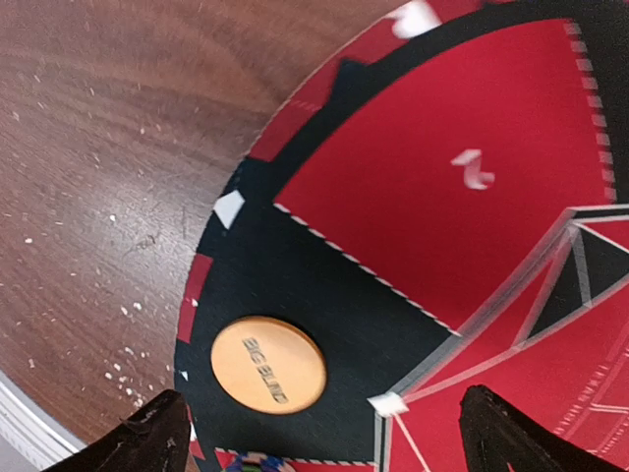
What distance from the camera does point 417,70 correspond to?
0.102m

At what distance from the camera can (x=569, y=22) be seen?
8.8 centimetres

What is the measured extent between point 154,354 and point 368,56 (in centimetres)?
15.9

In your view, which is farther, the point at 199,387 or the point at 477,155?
the point at 199,387

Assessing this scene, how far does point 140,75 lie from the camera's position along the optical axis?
112mm

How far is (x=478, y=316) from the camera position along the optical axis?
0.120 meters

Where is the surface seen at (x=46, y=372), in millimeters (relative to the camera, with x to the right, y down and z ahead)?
(-187, 95, 162)

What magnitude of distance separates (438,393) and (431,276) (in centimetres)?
5.8

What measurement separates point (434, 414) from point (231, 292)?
10.8cm

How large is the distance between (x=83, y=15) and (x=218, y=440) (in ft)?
0.742

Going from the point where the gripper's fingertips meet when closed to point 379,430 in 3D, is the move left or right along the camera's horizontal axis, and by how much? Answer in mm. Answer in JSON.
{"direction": "right", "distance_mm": 27}

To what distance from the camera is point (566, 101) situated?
97mm

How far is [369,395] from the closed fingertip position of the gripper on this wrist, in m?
0.049

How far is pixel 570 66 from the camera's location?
0.306 ft

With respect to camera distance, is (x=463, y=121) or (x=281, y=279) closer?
(x=463, y=121)

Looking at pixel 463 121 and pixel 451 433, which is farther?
pixel 451 433

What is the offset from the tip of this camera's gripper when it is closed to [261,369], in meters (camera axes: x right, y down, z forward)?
(-0.026, 0.003, 0.041)

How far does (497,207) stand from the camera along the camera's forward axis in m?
0.110

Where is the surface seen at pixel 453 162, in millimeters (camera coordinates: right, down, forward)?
(47, -25, 108)

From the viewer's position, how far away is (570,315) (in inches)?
4.59

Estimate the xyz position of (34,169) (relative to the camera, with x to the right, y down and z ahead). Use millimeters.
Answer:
(-146, -33, 127)

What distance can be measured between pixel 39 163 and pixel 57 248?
4.5cm

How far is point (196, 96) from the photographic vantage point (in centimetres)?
11.3

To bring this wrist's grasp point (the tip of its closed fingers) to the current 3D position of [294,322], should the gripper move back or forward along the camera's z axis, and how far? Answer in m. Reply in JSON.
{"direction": "forward", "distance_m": 0.036}

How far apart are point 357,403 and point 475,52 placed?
150 mm
